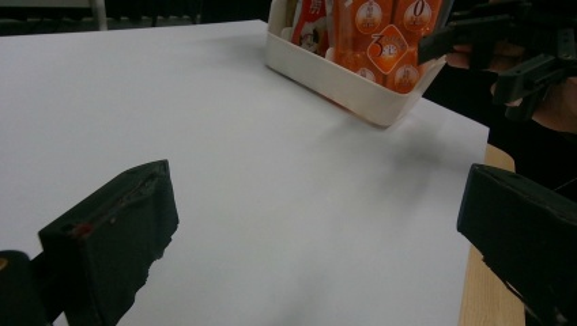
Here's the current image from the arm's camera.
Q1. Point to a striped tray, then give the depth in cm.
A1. I can't answer that: there isn't a striped tray in the photo.

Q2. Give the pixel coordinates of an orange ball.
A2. I don't see the orange ball anywhere in the frame.

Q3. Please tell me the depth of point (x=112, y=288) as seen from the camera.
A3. approx. 6.1 centimetres

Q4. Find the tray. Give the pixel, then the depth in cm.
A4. (x=340, y=84), 37.7 centimetres

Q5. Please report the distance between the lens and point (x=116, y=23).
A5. approx. 205.5 centimetres

